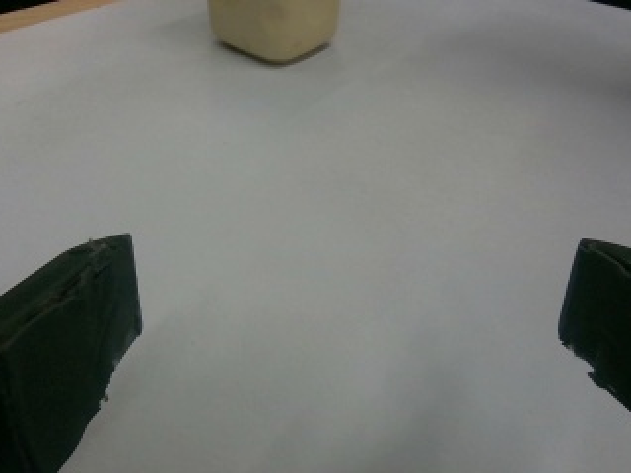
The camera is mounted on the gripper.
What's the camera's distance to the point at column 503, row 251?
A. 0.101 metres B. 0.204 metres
B
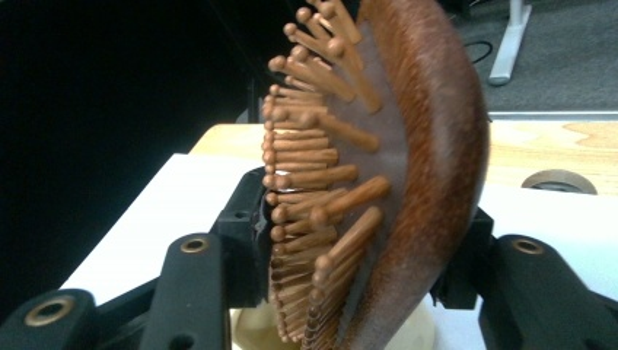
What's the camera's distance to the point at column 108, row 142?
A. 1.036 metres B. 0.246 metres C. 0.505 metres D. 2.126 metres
A
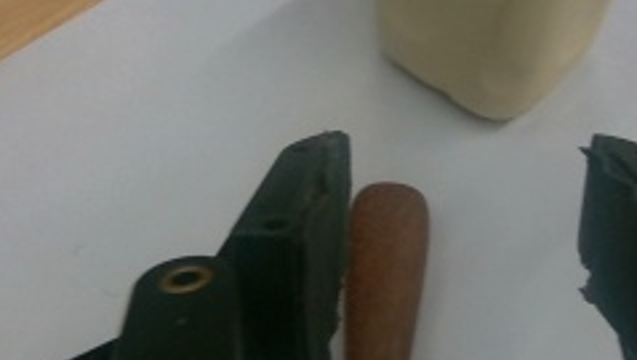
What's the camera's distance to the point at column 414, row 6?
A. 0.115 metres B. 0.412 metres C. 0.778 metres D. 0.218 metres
D
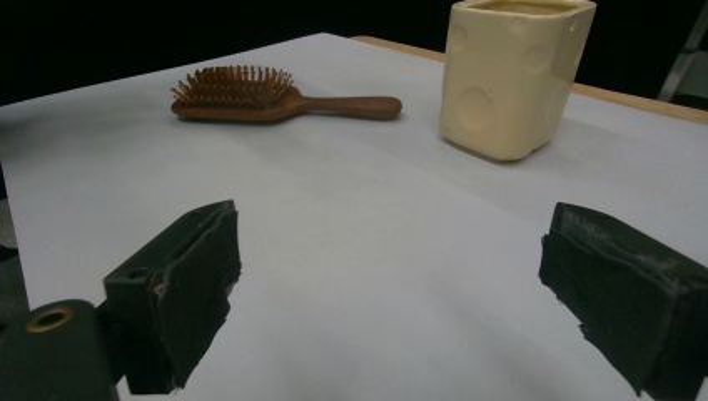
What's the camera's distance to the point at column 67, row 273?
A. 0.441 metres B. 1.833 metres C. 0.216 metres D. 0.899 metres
C
